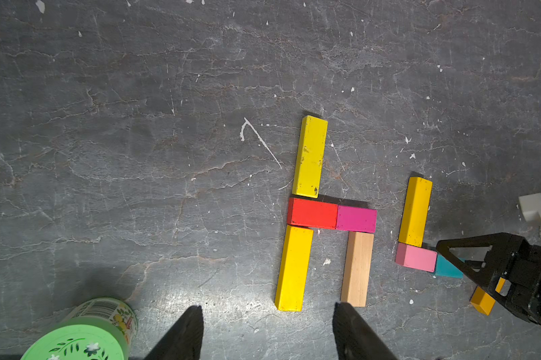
How far away along the pointing direction is the short pink block at 416,257 from the gripper fingertips?
180 millimeters.
How far back from the lens is the short yellow block at 418,192?
318 millimeters.
I need to center on the short yellow block at 418,192. Shift left or right?
Right.
